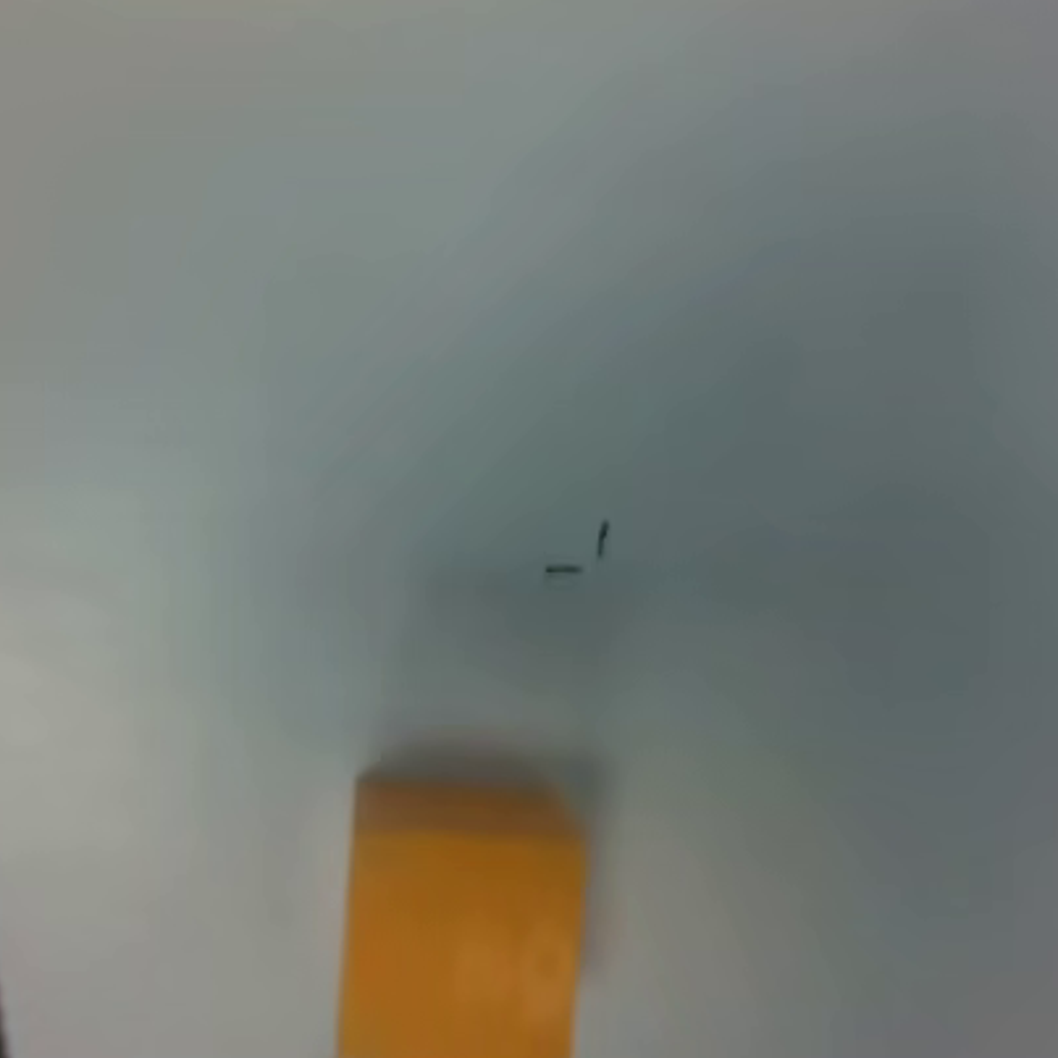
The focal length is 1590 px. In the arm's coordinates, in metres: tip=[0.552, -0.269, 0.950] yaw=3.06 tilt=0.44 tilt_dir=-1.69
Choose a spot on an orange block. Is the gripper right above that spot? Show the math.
Orange block: pixel (468, 883)
Spot straight below the gripper: (431, 703)
Error right in the picture ~ 0.005 m
Error up in the picture ~ -0.028 m
Picture right, in the arm's axes = (cos(yaw), sin(yaw)) = (cos(3.06), sin(3.06)) = (-0.997, 0.082)
Picture up, in the arm's axes = (-sin(yaw), cos(yaw)) = (-0.082, -0.997)
Move = error right * picture right + error up * picture up = 0.005 * (-0.997, 0.082) + (-0.028) * (-0.082, -0.997) = (-0.003, 0.028) m
Goal = tip + move = (0.552, -0.269) + (-0.003, 0.028) = (0.549, -0.241) m
Distance to move = sqrt((-0.003)**2 + 0.028**2) = 0.028 m
Lined up (within 0.02 m)? 0.028 >= 0.02, so no
